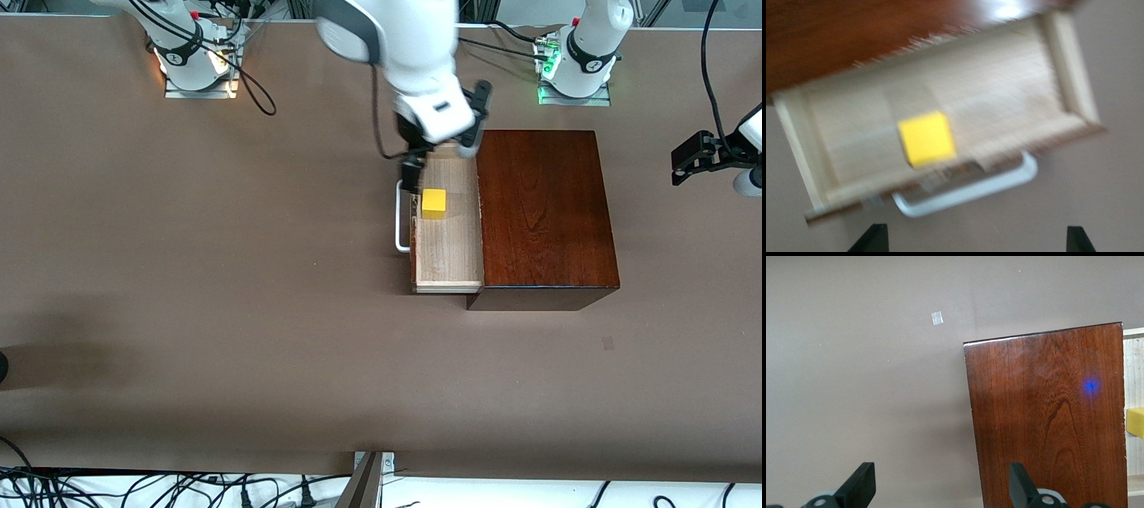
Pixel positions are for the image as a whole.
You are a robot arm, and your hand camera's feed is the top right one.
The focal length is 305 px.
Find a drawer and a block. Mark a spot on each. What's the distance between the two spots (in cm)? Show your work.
Drawer: pixel (1061, 82), depth ≈ 38.2 cm
Block: pixel (927, 139), depth ≈ 35.0 cm
Gap in the image plane ≈ 17.5 cm
Depth gap = 38.2 − 35.0 = 3.2 cm
Straight-line distance = √(gap in the image plane² + depth gap²) = √(17.5² + 3.2²) = 17.8 cm
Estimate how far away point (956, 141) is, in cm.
37.8
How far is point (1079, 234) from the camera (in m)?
0.135
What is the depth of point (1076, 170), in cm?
52.2
